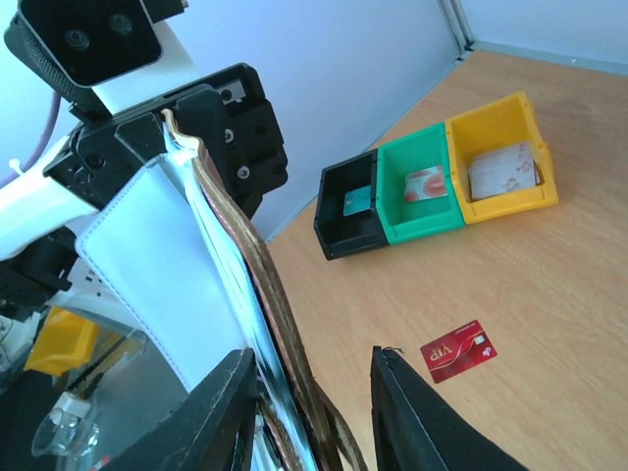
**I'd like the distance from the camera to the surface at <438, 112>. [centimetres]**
76.9 cm

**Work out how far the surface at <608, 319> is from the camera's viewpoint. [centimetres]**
41.7 cm

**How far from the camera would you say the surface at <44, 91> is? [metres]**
0.623 m

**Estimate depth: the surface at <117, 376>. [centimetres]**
91.2 cm

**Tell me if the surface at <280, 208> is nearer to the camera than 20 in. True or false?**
false

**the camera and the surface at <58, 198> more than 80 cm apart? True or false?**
false

